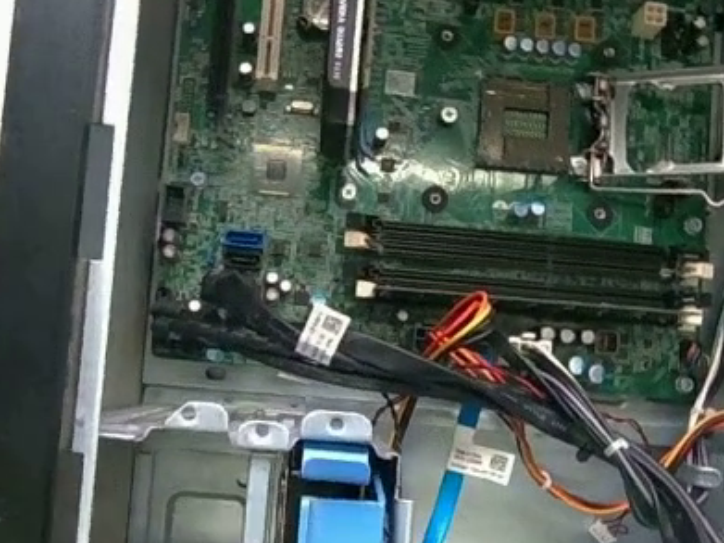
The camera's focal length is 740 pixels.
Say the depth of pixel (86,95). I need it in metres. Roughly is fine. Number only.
0.17

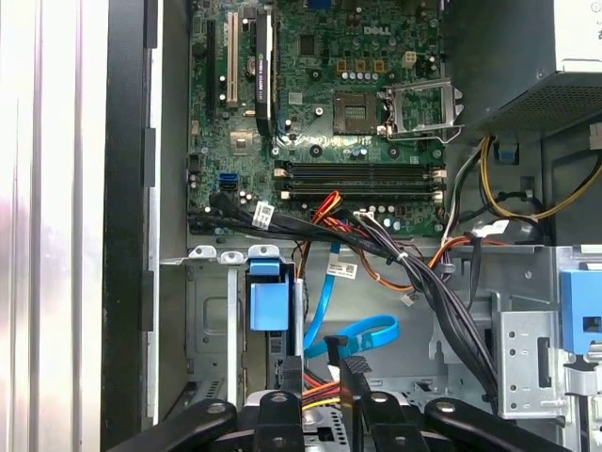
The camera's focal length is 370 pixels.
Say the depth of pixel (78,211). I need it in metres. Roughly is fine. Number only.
0.36

